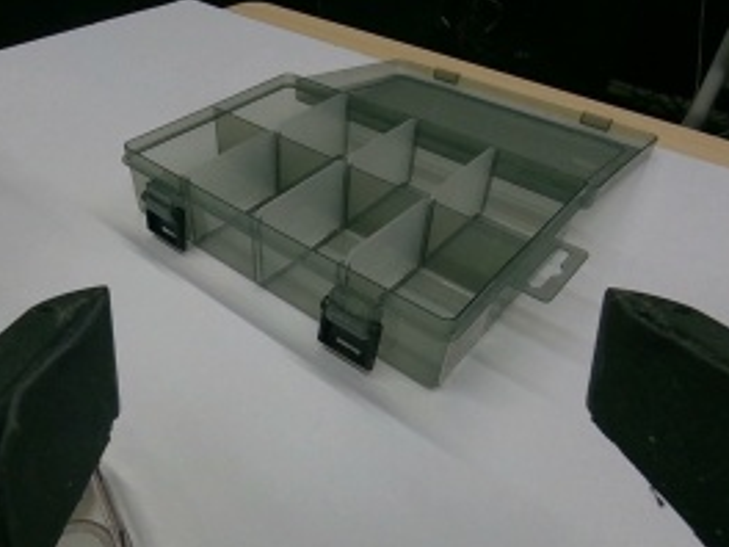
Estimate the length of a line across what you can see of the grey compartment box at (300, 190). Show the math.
Physical span ≈ 22.4 cm
Opposite edges: (130, 141), (575, 270)
Span in pixels = sqrt((575 - 130)^2 + (270 - 141)^2) = 463 px
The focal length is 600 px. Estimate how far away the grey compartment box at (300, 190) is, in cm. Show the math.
Distance = focal length * physical span / span in pixels = 600 * 22.4 / 463 = 29.0 cm
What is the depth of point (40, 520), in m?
0.07
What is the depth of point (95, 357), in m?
0.09
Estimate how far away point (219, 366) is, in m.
0.25
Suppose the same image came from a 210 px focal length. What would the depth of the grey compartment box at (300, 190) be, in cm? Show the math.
Distance = focal length * physical span / span in pixels = 210 * 22.4 / 463 = 10.2 cm
